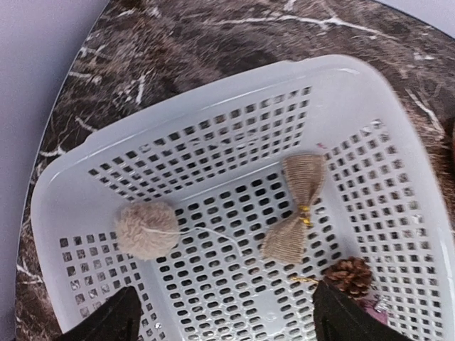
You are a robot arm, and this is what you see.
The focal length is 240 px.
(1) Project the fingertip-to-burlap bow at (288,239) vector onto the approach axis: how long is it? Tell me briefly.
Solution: 0.100 metres from the fingertips.
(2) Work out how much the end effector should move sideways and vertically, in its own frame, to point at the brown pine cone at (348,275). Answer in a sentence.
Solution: Shift 0.104 metres right and 0.063 metres down.
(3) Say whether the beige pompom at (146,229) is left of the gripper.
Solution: yes
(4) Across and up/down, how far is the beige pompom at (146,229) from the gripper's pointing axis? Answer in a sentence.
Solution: The gripper should go 0.063 metres left and 0.031 metres down.
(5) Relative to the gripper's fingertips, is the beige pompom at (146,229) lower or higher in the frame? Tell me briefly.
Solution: In the frame, the beige pompom at (146,229) appears higher than the gripper's fingertips.
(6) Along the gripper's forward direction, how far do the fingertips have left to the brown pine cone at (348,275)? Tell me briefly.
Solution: 0.061 metres forward.
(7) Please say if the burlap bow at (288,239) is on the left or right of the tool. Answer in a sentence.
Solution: For the burlap bow at (288,239), it's right.
